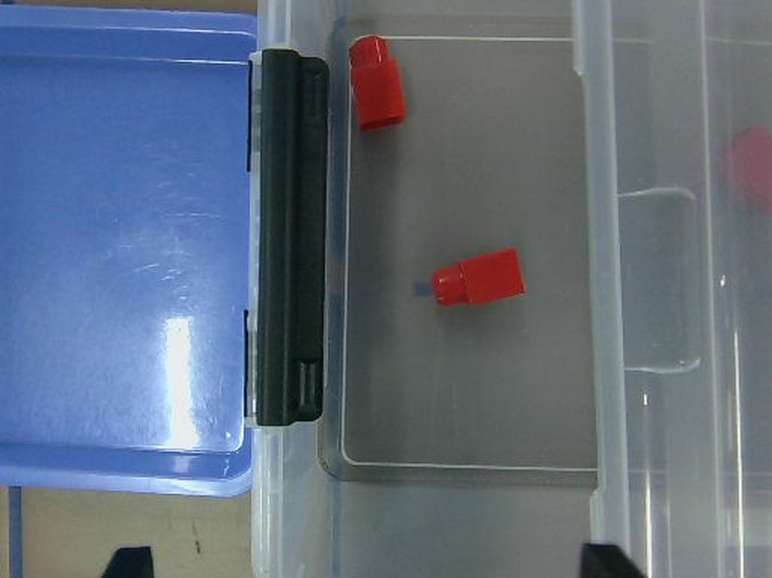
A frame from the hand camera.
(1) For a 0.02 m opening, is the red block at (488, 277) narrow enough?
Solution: No.
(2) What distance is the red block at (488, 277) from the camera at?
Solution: 46 cm.
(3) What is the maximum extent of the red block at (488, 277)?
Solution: 6 cm.
